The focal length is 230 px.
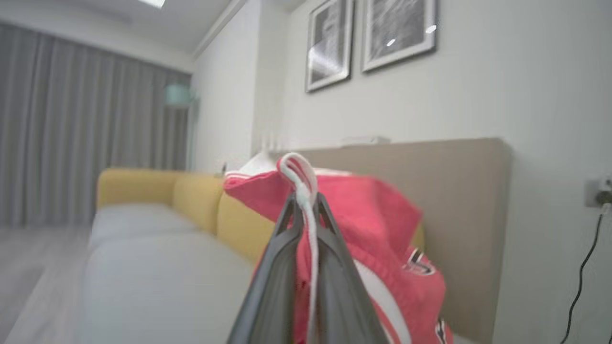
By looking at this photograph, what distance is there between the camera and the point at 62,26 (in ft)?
7.60

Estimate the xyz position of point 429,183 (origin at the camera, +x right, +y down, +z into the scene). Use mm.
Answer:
(430, 5, 813)

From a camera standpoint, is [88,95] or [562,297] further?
[88,95]

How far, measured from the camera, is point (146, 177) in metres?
2.26

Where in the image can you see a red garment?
(377,215)

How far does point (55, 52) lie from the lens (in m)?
2.34

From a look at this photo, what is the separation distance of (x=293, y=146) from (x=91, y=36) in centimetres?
283.0

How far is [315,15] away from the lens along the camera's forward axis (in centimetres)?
156.8

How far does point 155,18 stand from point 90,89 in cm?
109.9

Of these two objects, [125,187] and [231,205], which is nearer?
[231,205]

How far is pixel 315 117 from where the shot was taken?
1.50 m

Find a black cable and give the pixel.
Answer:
(581, 273)

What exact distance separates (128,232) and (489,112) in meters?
1.61

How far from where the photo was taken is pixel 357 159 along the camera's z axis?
105.1 cm

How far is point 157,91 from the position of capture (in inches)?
117.06

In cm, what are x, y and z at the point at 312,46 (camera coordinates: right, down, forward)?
(4.6, -93.0, 157.7)

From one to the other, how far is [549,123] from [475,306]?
601mm

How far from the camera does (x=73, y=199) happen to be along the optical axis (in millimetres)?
2518

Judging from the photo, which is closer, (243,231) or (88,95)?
(243,231)
